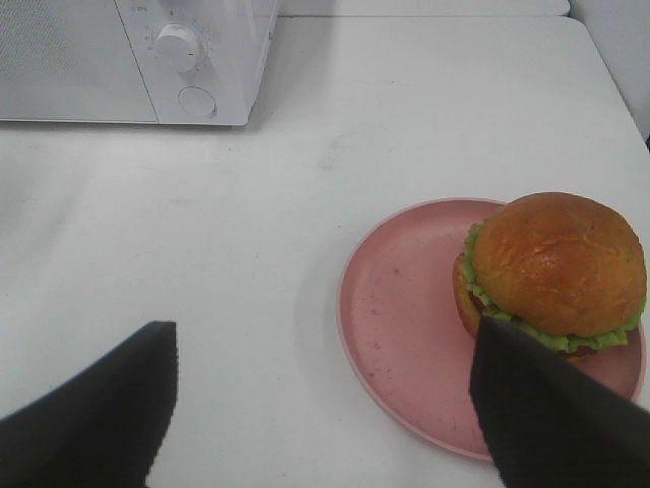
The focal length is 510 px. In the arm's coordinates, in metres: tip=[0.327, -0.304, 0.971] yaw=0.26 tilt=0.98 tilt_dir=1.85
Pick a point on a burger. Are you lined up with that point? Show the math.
Burger: at (556, 269)
Where the gripper would land if lowered straight down: below the picture
Offset right in the picture ≈ 0.132 m
Offset up in the picture ≈ 0.103 m
Picture right, in the arm's axes = (cos(yaw), sin(yaw)) = (cos(0.26), sin(0.26)) = (0.966, 0.257)
Picture up, in the arm's axes = (-sin(yaw), cos(yaw)) = (-0.257, 0.966)
Move = offset right * picture right + offset up * picture up = 0.132 * (0.966, 0.257) + 0.103 * (-0.257, 0.966) = (0.101, 0.133) m
New position = tip + move = (0.327, -0.304) + (0.101, 0.133) = (0.428, -0.171) m
Length of the move = sqrt(0.101^2 + 0.133^2) = 0.167 m
Lined up (within 0.02 m)? 0.167 >= 0.02, so no
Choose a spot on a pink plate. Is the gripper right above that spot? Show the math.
Pink plate: at (406, 325)
Where the gripper would land if lowered straight down: below the picture
Offset right in the picture ≈ 0.059 m
Offset up in the picture ≈ 0.115 m
Picture right, in the arm's axes = (cos(yaw), sin(yaw)) = (cos(0.26), sin(0.26)) = (0.966, 0.257)
Picture up, in the arm's axes = (-sin(yaw), cos(yaw)) = (-0.257, 0.966)
Move = offset right * picture right + offset up * picture up = 0.059 * (0.966, 0.257) + 0.115 * (-0.257, 0.966) = (0.027, 0.126) m
New position = tip + move = (0.327, -0.304) + (0.027, 0.126) = (0.354, -0.178) m
Length of the move = sqrt(0.027^2 + 0.126^2) = 0.129 m
Lined up (within 0.02 m)? 0.129 >= 0.02, so no
